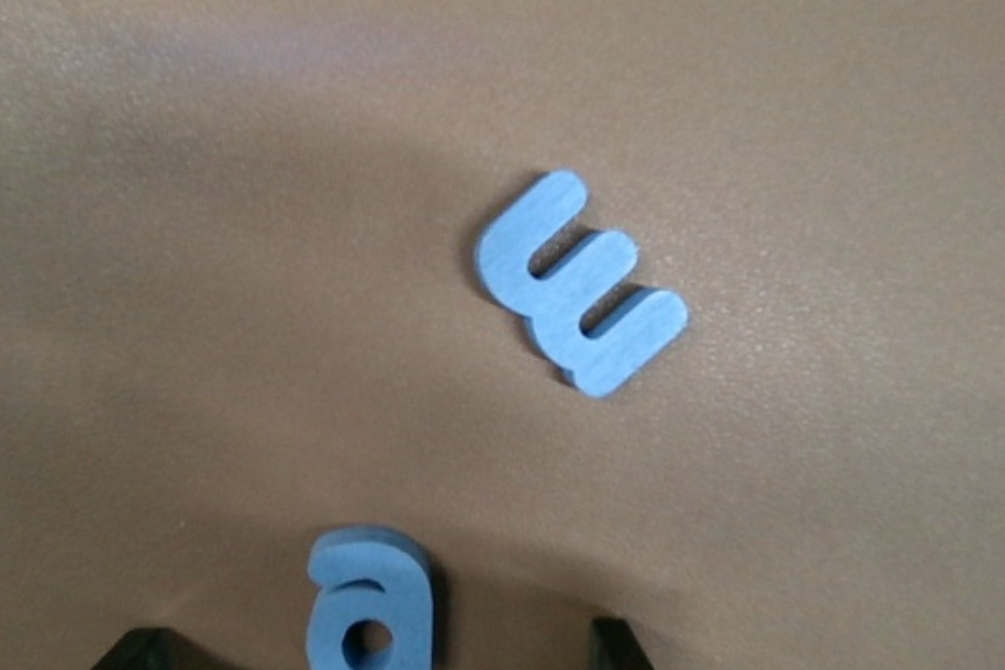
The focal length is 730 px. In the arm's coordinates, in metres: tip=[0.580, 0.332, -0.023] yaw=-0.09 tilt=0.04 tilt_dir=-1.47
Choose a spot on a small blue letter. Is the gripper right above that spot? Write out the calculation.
Small blue letter: pixel (370, 572)
Going straight down, the gripper lands at: (378, 631)
Offset right in the image ~ 0.001 m
Offset up in the image ~ 0.027 m
Image right, in the arm's axes = (cos(yaw), sin(yaw)) = (cos(-0.09), sin(-0.09)) = (0.996, -0.090)
Image up, in the arm's axes = (-sin(yaw), cos(yaw)) = (0.090, 0.996)
Move = offset right * image right + offset up * image up = 0.001 * (0.996, -0.090) + 0.027 * (0.090, 0.996) = (0.003, 0.027) m
Target = tip + move = (0.580, 0.332) + (0.003, 0.027) = (0.583, 0.359) m
Distance to move = sqrt(0.003**2 + 0.027**2) = 0.027 m
Lined up (within 0.02 m)? 0.027 >= 0.02, so no
